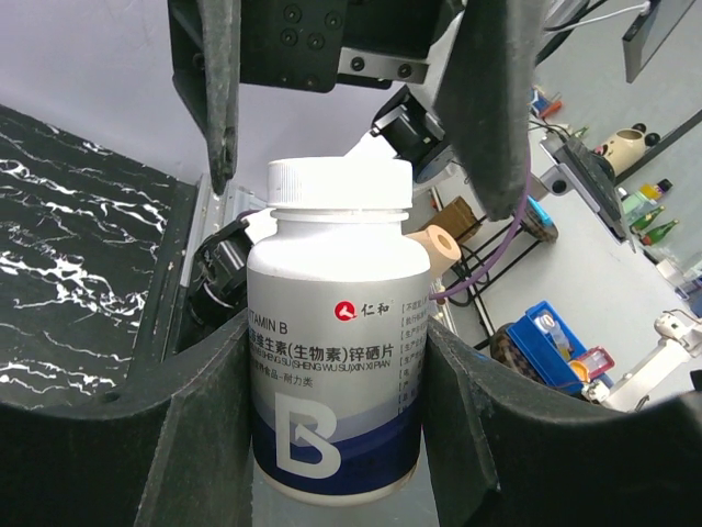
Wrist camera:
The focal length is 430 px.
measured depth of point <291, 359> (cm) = 10
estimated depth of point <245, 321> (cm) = 13
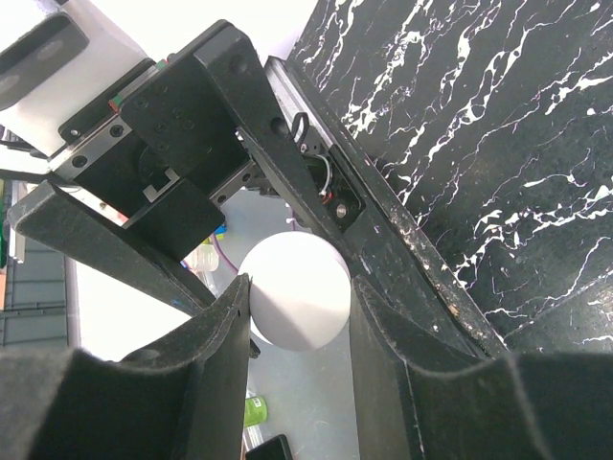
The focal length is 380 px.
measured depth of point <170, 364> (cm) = 6
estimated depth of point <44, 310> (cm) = 214
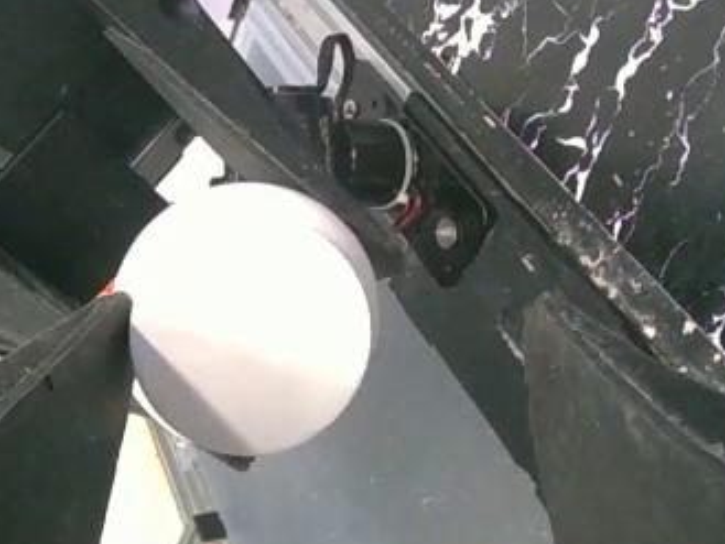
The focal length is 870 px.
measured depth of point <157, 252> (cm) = 14
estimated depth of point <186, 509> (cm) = 96
